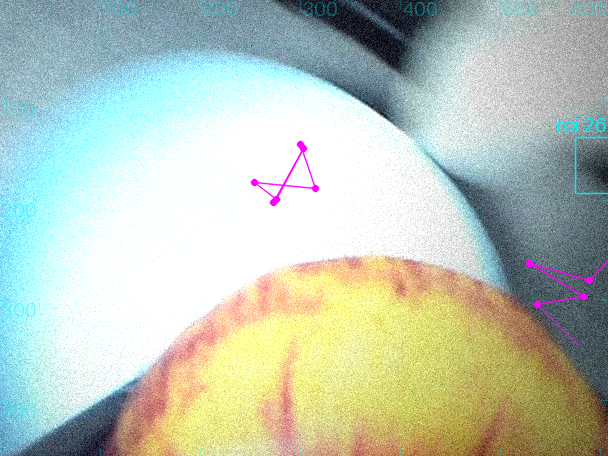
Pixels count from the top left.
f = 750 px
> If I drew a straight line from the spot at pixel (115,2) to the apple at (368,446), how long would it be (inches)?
Taking depth into account, the spot at pixel (115,2) and the apple at (368,446) are 11.3 inches apart.
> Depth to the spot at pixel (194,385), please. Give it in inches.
The spot at pixel (194,385) sits 3.0 inches from the camera.
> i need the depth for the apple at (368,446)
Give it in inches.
The camera depth at the apple at (368,446) is 2.7 inches.
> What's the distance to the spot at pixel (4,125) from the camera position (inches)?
The camera depth at the spot at pixel (4,125) is 12.6 inches.
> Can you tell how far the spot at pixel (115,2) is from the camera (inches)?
Seen from the camera, the spot at pixel (115,2) lies at a depth of 12.6 inches.
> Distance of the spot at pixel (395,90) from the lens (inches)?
From the lens, the spot at pixel (395,90) is about 11.2 inches away.
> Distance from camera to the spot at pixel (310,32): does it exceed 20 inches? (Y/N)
N
